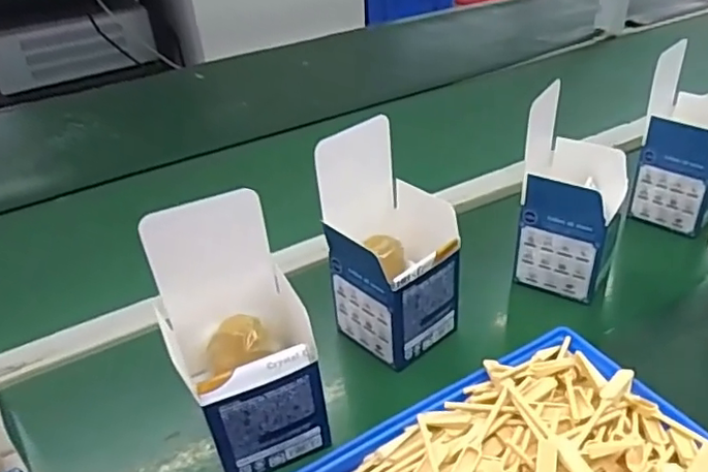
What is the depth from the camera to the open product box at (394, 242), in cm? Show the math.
Edge pixels: (370, 118), (406, 366)
Physical span parallel to the image plane ≈ 21.4 cm
Span in pixels = √((406 − 370)² + (366 − 118)²) = 251 px
Focal length ≈ 640 px
Distance = focal length × physical span ÷ span in pixels = 640 × 21.4 ÷ 251 = 54.6 cm
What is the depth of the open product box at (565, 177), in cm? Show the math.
Edge pixels: (559, 80), (539, 289)
Physical span parallel to the image plane ≈ 20.4 cm
Span in pixels = √((559 − 539)² + (289 − 80)²) = 210 px
Distance = focal length × physical span ÷ span in pixels = 640 × 20.4 ÷ 210 = 62.2 cm
